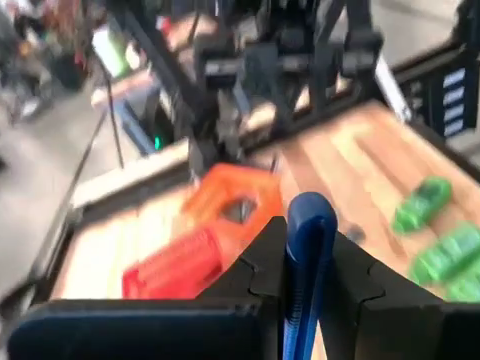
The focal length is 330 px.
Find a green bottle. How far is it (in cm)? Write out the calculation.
Pixel: (430, 196)
Edges: (395, 231), (446, 180)
Apparent size = sqrt((446 - 395)^2 + (231 - 180)^2) = 72 px
Physical size ≈ 10.8 cm
Depth = focal length * physical size / apparent size = 330 * 10.8 / 72 = 49.5 cm
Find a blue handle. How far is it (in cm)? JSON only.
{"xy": [312, 223], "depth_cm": 7.6}
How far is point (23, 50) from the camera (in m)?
4.489
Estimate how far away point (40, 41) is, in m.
4.520
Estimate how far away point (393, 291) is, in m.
0.062
